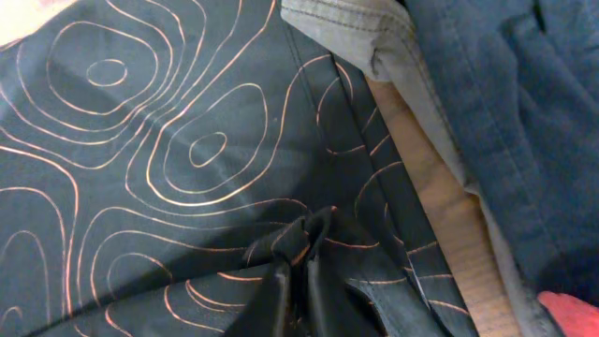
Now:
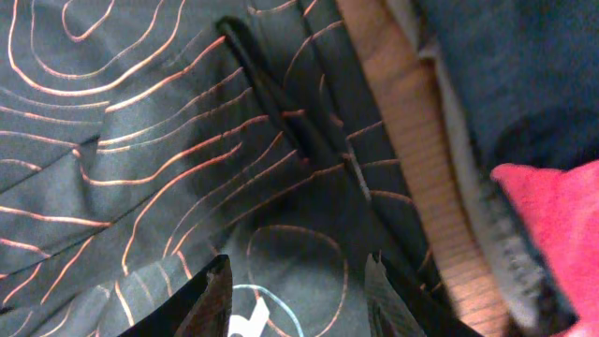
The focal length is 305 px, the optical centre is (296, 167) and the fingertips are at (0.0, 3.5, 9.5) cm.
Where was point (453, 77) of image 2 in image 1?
[495, 215]
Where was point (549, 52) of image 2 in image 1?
[575, 201]
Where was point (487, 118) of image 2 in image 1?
[528, 251]
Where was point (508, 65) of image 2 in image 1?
[542, 211]
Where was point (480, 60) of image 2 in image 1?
[517, 205]
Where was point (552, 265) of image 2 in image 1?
out of view
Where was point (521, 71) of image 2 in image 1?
[553, 217]
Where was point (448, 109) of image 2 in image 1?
[494, 238]
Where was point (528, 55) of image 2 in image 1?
[558, 204]
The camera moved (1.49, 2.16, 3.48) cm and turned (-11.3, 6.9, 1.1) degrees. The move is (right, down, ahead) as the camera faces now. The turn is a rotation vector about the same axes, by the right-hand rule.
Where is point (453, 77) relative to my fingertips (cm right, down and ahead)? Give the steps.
In image 1: (495, 215)
Lens distortion: small
Without the rotation = (495, 215) rotated by (11.3, -6.9, -1.1) degrees = (445, 150)
Parallax in y = 150 - 77 = 73 px
Pixels from centre = 150 - 167 = -17 px
Depth = (focal length * move down - pixels from centre * move ahead) / parallax = (305 * 2.16 - (-17) * 3.48) / 73 = (658.8 - (-59.16)) / 73 = 717.96 / 73 = 9.8 cm
Right of the camera = (x - centre x) * depth / focal length = (453 - 296) * 9.8 / 305 = 5.0 cm
Down from the camera = (y - centre y) * depth / focal length = (77 - 167) * 9.8 / 305 = -2.9 cm
Offset = (right, down, depth) - fingertips = (5.0, -2.9, 9.8) - (0.0, 3.5, 9.5) = (5.0, -6.4, 0.3) cm
Would closing now pinch that exact spot? no
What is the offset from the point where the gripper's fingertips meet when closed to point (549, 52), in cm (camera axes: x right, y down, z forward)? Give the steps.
In image 1: (575, 201)
Lens distortion: small
Without the rotation = (575, 201) rotated by (11.3, -6.9, -1.1) degrees = (514, 136)
Parallax in y = 136 - 52 = 84 px
Pixels from centre = 136 - 167 = -31 px
Depth = (focal length * move down - pixels from centre * move ahead) / parallax = (305 * 2.16 - (-31) * 3.48) / 84 = (658.8 - (-107.88)) / 84 = 766.68 / 84 = 9.1 cm
Right of the camera = (x - centre x) * depth / focal length = (549 - 296) * 9.1 / 305 = 7.5 cm
Down from the camera = (y - centre y) * depth / focal length = (52 - 167) * 9.1 / 305 = -3.4 cm
Offset = (right, down, depth) - fingertips = (7.5, -3.4, 9.1) - (0.0, 3.5, 9.5) = (7.5, -6.9, -0.4) cm
Would closing now pinch that exact spot? no
